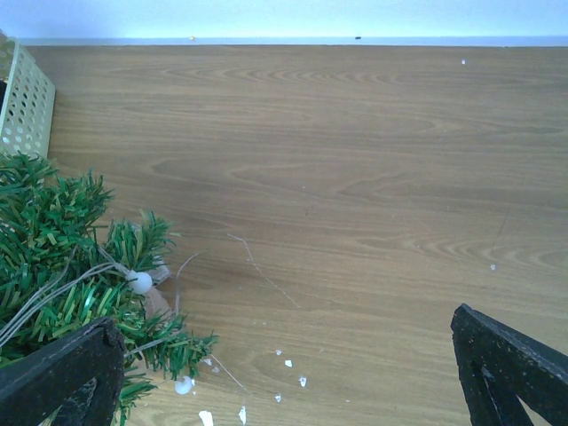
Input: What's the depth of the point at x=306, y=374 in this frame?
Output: Looks like 32.9 centimeters.
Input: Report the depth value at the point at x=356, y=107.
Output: It's roughly 45.0 centimeters from the lens.
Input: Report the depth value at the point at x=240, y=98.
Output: Close to 48.4 centimeters.
